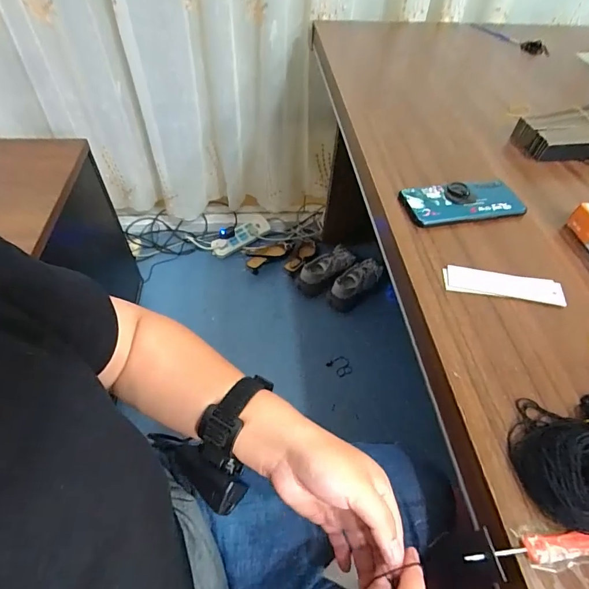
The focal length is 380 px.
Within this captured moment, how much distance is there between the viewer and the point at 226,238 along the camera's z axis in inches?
57.23

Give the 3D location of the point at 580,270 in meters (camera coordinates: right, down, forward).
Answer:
(0.346, -0.029, 0.463)

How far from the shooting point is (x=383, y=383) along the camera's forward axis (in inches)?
44.51

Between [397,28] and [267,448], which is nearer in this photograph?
[267,448]

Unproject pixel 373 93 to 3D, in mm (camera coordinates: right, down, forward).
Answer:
(230, -587, 1119)

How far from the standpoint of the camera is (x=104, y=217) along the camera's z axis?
106.1cm

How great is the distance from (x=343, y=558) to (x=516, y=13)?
1.379 metres

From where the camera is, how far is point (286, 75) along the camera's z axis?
1.153m

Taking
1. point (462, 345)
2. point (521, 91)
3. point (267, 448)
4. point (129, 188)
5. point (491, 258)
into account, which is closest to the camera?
point (267, 448)

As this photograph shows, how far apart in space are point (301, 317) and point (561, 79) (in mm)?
973

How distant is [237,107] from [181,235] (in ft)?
1.703

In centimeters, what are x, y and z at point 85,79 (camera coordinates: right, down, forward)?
(-57.8, -59.3, 105.7)

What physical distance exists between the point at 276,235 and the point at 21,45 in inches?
35.65

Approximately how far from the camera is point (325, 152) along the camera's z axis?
4.497 feet

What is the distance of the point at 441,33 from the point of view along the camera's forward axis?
39.39 inches

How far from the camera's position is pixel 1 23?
0.887 m

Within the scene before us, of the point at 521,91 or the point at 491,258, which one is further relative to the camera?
the point at 521,91

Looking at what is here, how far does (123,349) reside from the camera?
1.167ft

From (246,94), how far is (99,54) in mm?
407

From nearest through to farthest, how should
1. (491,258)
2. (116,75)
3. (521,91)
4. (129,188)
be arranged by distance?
1. (491,258)
2. (521,91)
3. (116,75)
4. (129,188)

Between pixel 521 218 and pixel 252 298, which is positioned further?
pixel 252 298

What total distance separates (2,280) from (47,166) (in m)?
0.690

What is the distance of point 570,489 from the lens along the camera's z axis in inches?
10.96
